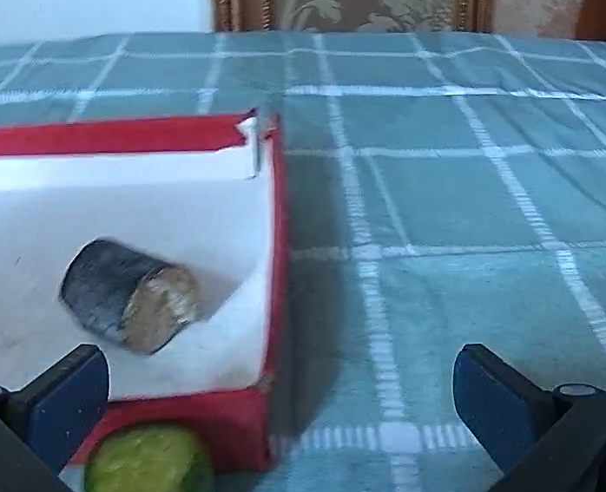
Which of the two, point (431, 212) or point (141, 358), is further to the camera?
point (431, 212)

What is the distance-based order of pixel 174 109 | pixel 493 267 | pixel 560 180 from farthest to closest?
1. pixel 174 109
2. pixel 560 180
3. pixel 493 267

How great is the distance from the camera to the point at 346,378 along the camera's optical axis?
0.219 meters

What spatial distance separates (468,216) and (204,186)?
0.131 m

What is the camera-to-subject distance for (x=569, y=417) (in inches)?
3.31

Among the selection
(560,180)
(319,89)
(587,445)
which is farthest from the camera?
(319,89)

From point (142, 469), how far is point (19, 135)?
23.0 cm

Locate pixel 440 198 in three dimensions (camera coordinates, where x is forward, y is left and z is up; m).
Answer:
(0.326, -0.070, 0.024)

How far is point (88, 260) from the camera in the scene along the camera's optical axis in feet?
0.706

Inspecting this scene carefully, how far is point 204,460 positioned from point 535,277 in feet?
0.569

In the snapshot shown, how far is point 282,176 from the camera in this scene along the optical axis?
0.273 metres

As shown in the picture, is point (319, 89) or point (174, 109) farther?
point (319, 89)

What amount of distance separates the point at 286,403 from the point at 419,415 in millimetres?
44

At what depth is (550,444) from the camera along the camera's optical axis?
7.8cm

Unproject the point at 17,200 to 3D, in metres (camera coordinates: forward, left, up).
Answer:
(0.313, 0.147, 0.022)

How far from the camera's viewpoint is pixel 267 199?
30.9cm

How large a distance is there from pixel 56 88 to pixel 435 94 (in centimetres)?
28.9

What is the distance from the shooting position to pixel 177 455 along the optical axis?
0.496 feet

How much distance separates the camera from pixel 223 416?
169 mm

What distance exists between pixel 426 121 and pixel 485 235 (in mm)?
140

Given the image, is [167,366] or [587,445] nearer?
[587,445]

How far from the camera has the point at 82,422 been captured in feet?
0.360

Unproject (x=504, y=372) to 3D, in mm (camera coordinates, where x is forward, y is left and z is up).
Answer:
(114, -37, -24)
